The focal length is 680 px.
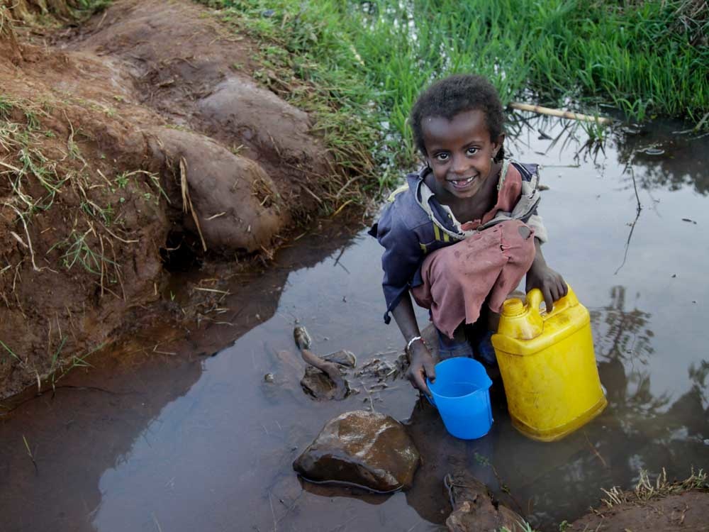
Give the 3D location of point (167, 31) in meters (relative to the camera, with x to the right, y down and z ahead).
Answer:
(-1.26, -1.59, 4.58)

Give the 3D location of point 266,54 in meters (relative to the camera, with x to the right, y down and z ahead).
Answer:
(-0.61, -1.45, 4.64)

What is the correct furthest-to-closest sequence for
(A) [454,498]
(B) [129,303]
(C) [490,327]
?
(B) [129,303] → (C) [490,327] → (A) [454,498]

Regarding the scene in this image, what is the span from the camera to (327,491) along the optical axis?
233cm

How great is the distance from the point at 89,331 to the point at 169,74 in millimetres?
1971

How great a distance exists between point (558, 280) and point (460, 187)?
47 cm

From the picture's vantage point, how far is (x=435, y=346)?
2828 millimetres

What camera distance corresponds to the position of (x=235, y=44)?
4633mm

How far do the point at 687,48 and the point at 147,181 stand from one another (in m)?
3.73

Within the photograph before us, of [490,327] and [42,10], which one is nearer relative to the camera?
[490,327]

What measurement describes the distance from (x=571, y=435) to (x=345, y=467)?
32.5 inches

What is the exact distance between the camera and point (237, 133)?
401cm

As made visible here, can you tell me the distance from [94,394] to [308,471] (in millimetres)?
1044

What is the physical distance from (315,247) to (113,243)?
1.09 meters

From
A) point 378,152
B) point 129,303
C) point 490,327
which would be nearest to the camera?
point 490,327

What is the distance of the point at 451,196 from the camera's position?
2.43 m

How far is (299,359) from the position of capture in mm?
2967

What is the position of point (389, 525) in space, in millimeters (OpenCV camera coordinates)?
(113, 839, 2184)

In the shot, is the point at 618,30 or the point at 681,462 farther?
the point at 618,30

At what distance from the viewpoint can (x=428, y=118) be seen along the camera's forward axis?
7.30 ft

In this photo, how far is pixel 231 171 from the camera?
3.59 metres

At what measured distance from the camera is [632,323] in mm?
2926

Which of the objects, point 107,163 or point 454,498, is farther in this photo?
point 107,163
